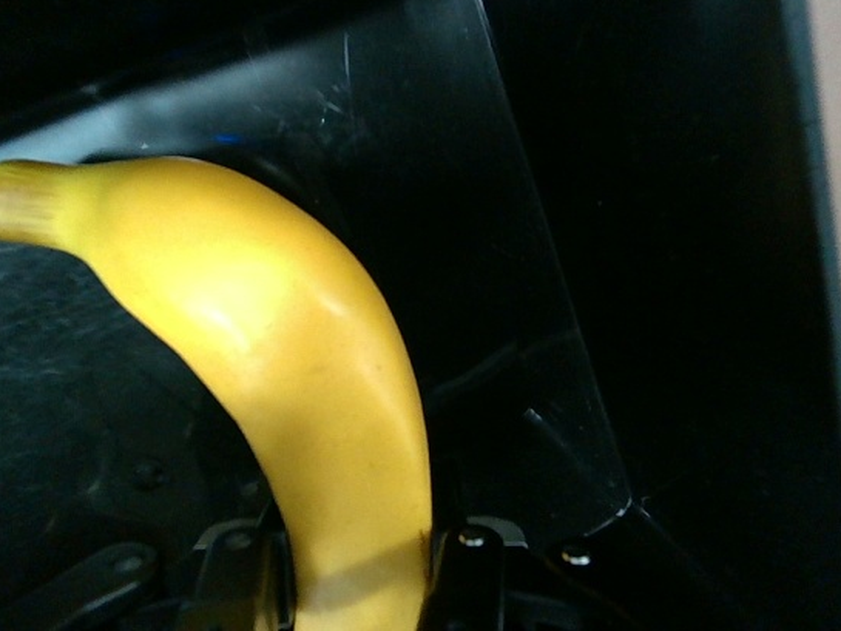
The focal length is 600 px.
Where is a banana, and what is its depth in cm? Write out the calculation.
Position in the image: (273, 367)
Opposite edges: (98, 165), (426, 566)
Span in the image = √((426 - 98)² + (566 - 165)²) = 518 px
Real span ≈ 10.7 cm
Distance = focal length · real span / span in the image = 600 · 10.7 / 518 = 12.4 cm
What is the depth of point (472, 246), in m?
0.188
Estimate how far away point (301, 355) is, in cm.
11.5
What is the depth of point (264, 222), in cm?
12.0
